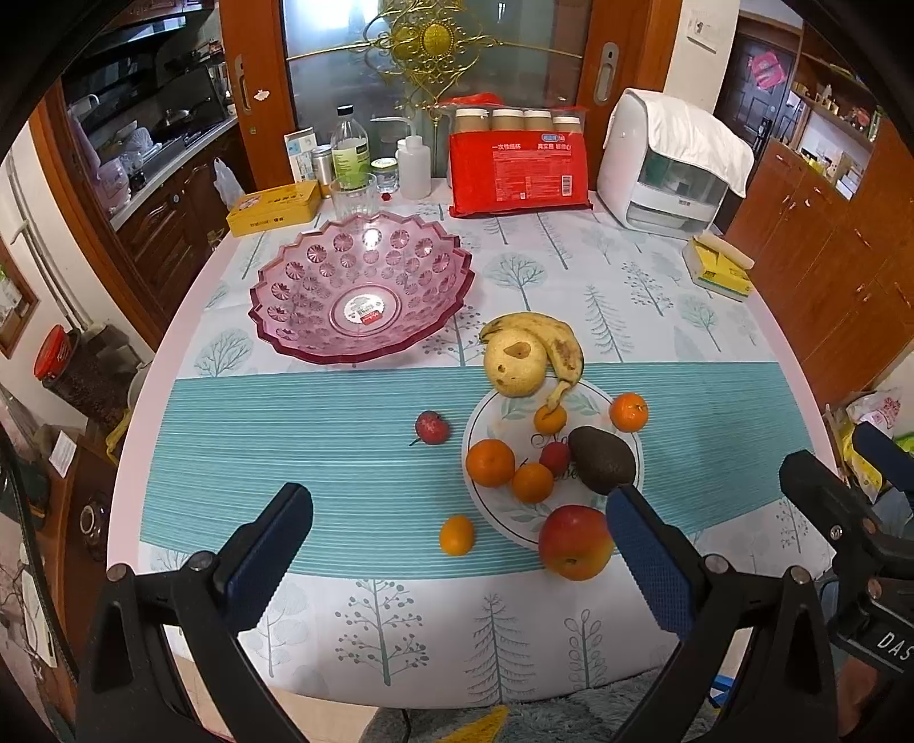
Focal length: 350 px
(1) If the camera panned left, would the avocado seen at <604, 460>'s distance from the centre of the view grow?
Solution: yes
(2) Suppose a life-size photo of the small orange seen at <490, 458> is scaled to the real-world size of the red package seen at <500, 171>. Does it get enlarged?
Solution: yes
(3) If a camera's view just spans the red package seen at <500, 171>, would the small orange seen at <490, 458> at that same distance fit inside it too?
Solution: yes
